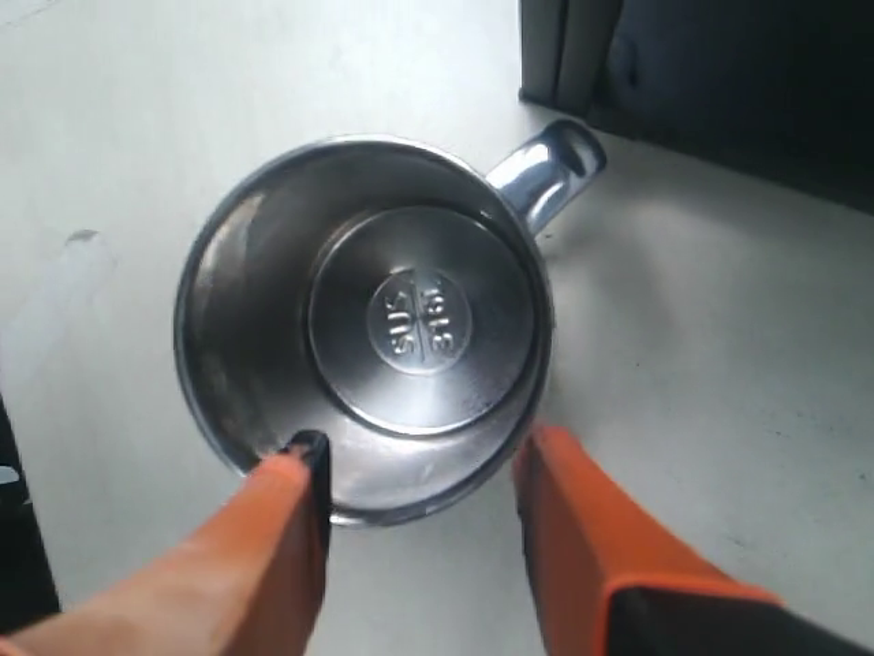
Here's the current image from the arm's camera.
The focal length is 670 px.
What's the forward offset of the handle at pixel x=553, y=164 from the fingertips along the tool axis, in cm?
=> 7.2 cm
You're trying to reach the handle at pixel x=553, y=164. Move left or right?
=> right
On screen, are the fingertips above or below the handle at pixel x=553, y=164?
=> below
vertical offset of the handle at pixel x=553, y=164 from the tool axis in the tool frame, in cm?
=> 4.4 cm up
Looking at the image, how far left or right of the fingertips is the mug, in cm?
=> 0.1 cm to the left
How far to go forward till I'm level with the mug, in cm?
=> 6.2 cm
